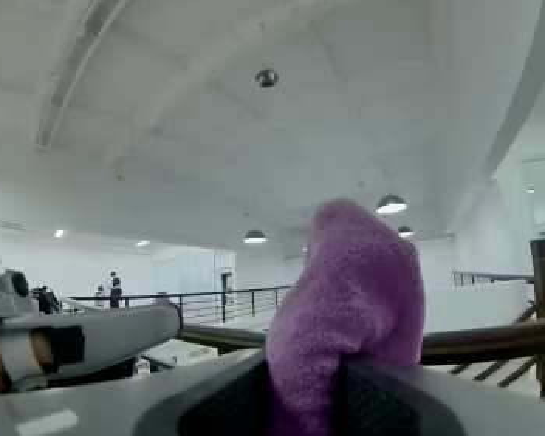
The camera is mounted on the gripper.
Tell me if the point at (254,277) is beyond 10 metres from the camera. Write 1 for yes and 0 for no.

0

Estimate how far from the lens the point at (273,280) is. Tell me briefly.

Close to 8.24 metres.

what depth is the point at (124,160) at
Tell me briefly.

Around 4.17 metres.

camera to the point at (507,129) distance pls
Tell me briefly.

Around 1.24 metres.

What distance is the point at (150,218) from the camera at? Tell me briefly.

Roughly 4.88 metres from the viewpoint.

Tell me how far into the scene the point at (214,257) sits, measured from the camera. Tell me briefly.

Looks like 7.62 metres.

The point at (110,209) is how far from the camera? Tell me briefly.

Close to 4.20 metres.

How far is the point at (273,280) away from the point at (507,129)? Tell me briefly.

Close to 7.82 metres.

